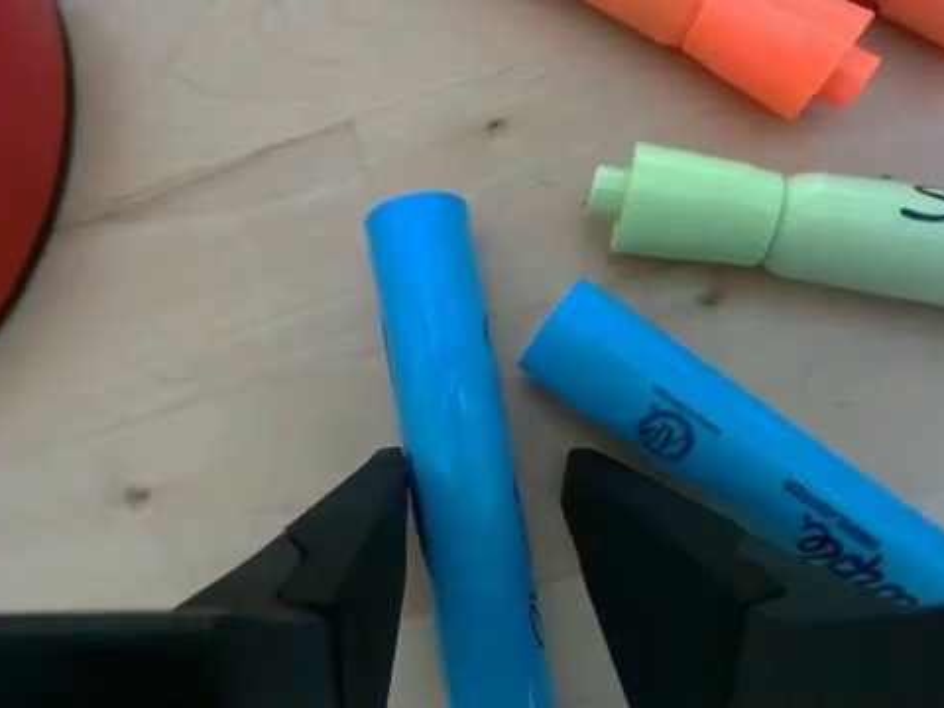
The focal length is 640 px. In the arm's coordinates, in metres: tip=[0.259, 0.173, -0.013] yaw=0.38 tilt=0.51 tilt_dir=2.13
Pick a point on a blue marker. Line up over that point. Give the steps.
Blue marker: at (449, 394)
Where the gripper would land: (483, 472)
Gap right in the picture ≈ -0.005 m
Gap up in the picture ≈ 0.013 m
Picture right, in the arm's axes = (cos(yaw), sin(yaw)) = (cos(0.38), sin(0.38)) = (0.929, 0.371)
Picture up, in the arm's axes = (-sin(yaw), cos(yaw)) = (-0.371, 0.929)
Move = gap right · picture right + gap up · picture up = -0.005 · (0.929, 0.371) + 0.013 · (-0.371, 0.929) = (-0.009, 0.010) m
Goal = tip + move = (0.259, 0.173) + (-0.009, 0.010) = (0.250, 0.183) m
Length of the move = √((-0.009)² + 0.010²) = 0.013 m
Already lined up (within 0.02 m)? 0.013 < 0.02, so yes
